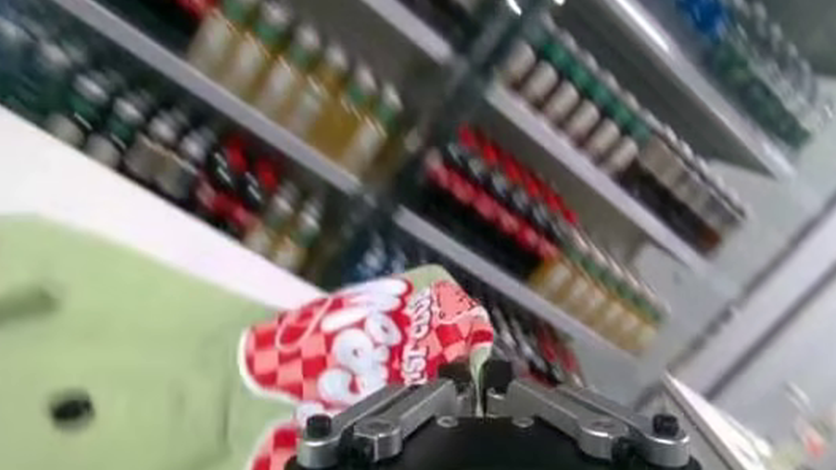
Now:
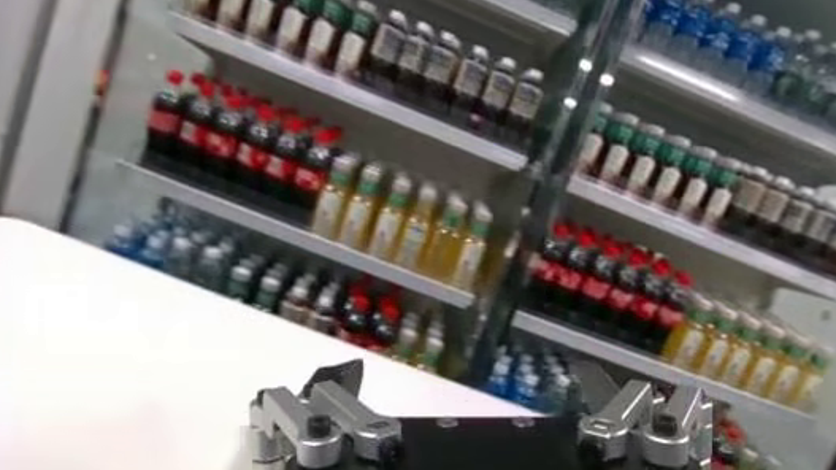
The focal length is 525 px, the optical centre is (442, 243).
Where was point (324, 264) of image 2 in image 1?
[199, 106]
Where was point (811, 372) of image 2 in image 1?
[649, 324]
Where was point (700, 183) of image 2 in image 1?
[611, 126]
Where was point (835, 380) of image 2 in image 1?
[665, 335]
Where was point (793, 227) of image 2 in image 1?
[680, 195]
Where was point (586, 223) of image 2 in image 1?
[494, 137]
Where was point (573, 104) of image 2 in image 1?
[517, 8]
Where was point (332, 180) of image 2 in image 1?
[224, 8]
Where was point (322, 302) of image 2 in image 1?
[190, 149]
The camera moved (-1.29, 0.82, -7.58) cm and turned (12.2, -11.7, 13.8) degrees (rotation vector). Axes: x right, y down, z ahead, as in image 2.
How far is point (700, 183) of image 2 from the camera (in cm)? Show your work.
Same point in image 1: (611, 126)
Lens distortion: small
With the camera's turn undone = (611, 126) rotated by (-12.2, 11.7, -13.8) degrees = (708, 182)
Disparity in x = 708 − 700 = 8 px, too small to triangulate
Estimated depth ≈ 130.1 cm
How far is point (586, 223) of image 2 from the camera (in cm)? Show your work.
Same point in image 1: (494, 137)
Lens distortion: small
With the camera's turn undone = (494, 137) rotated by (-12.2, 11.7, -13.8) degrees = (589, 225)
Disparity in x = 589 − 586 = 3 px, too small to triangulate
Estimated depth ≈ 153.3 cm
